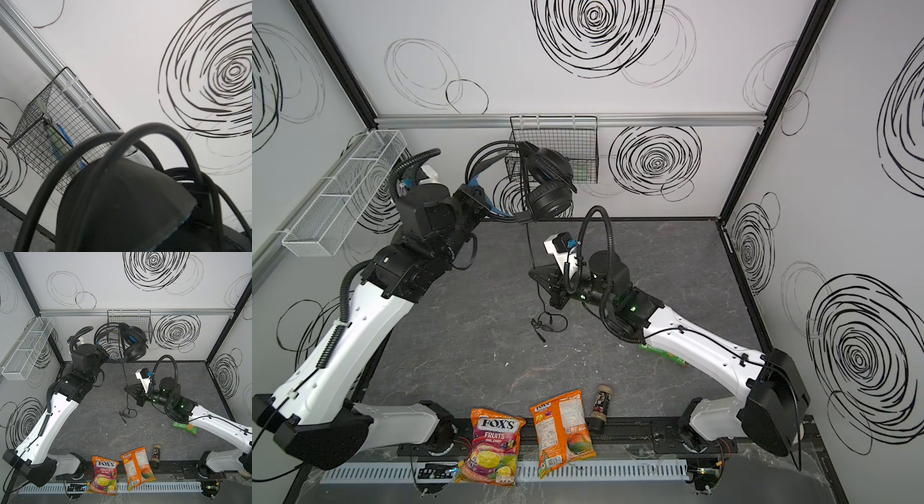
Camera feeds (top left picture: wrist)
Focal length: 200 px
* **camera depth of point (x=195, y=102):** 21 inches
* **lens-to-point (x=201, y=163) distance:** 25 inches
* **viewer distance to point (x=241, y=201):** 29 inches
* **point (x=10, y=42) to point (x=73, y=59) straight line:** 6 inches
* **point (x=107, y=45) distance from viewpoint:** 17 inches
* **less depth (point (x=228, y=156) vs point (x=73, y=59)):** point (x=73, y=59)
